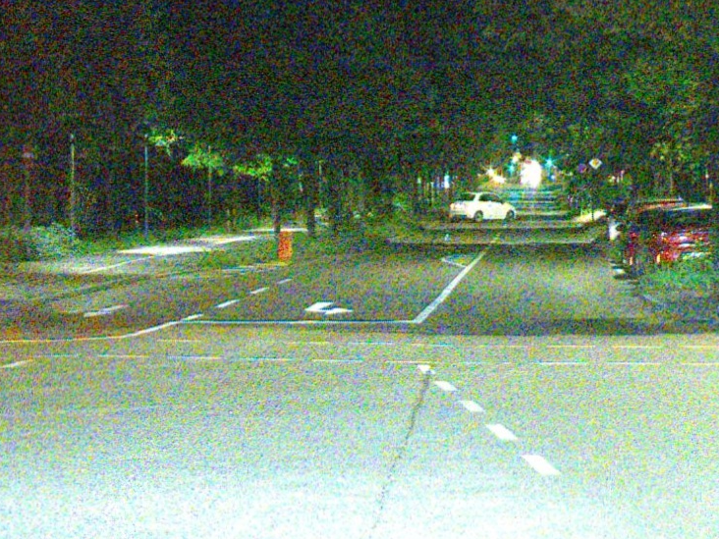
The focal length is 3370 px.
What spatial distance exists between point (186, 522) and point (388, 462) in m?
4.09

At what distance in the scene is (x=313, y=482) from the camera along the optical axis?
721 inches

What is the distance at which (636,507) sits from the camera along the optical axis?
16.8 metres

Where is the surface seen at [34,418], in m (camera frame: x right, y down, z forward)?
(-2.24, 1.03, 23.32)

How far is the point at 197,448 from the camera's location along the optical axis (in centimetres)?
2072

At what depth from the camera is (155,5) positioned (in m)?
71.1

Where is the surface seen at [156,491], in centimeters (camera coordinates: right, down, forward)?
(-106, 115, 1754)

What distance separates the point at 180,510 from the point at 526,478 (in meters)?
2.84

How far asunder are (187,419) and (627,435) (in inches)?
127

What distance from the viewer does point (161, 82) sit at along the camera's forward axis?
69.4 meters

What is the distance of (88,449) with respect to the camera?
2062 cm

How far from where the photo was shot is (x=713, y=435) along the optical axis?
22.2 m

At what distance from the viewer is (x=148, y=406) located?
2468 centimetres

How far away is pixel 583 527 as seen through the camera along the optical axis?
15.8m

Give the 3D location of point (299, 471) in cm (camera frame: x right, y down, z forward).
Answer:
(-34, 114, 1905)

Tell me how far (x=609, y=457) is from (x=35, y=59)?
47515 mm
